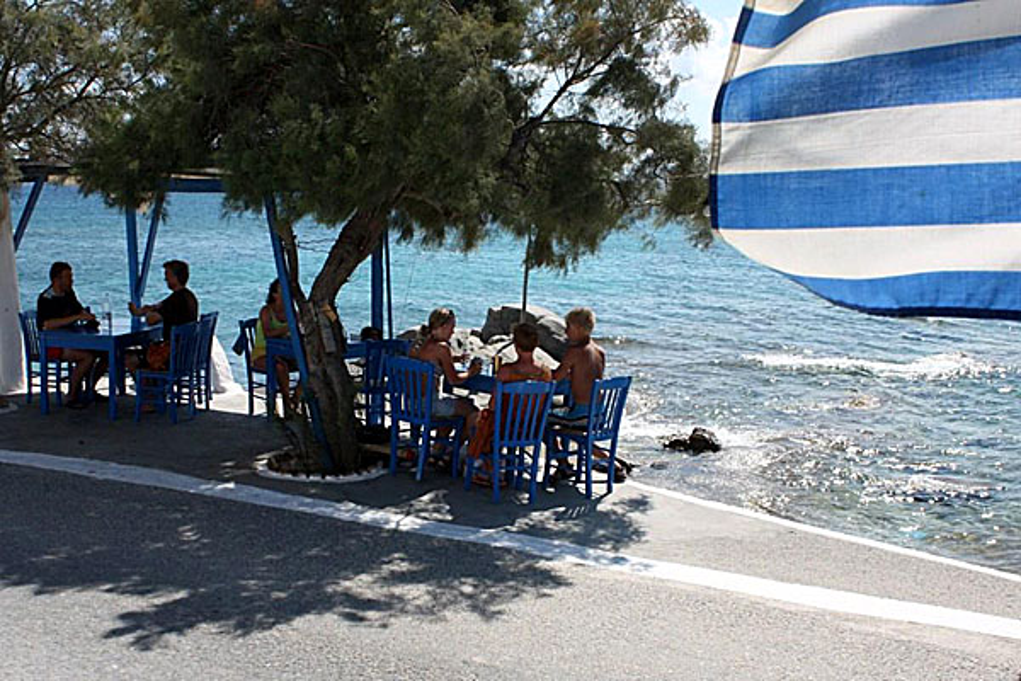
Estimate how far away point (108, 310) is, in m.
11.781
